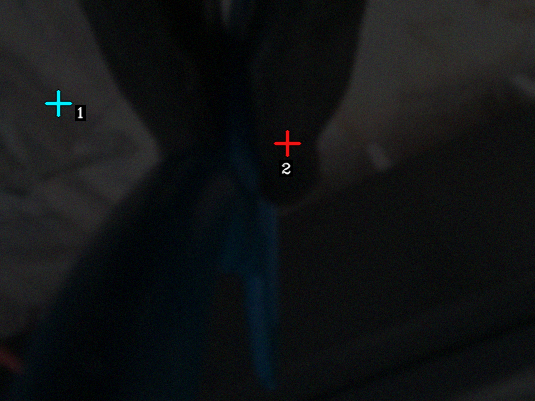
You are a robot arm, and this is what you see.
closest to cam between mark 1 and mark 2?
mark 2
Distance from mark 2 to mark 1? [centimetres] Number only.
89.8
